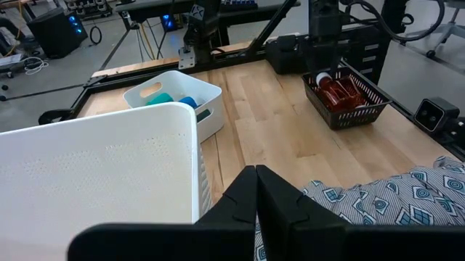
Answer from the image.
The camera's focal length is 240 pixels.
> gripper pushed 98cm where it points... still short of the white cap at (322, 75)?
No
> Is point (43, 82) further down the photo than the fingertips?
No
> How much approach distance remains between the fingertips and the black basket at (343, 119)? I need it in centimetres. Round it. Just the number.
32
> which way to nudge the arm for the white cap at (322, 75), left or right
right
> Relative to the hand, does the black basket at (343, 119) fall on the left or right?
right
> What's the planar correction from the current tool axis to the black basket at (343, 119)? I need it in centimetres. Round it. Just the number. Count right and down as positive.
(19, 7)
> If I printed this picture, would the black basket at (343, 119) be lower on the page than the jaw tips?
No
